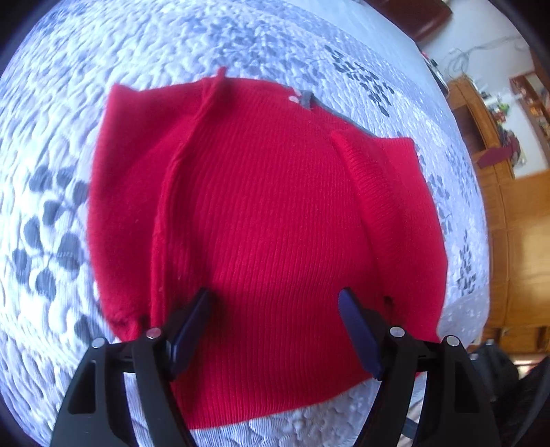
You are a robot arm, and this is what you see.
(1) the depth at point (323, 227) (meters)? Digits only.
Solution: 0.152
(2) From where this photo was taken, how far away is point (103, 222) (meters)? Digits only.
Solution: 0.089
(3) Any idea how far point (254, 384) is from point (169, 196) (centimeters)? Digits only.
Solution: 12.7
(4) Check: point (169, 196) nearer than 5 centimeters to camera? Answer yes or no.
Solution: No
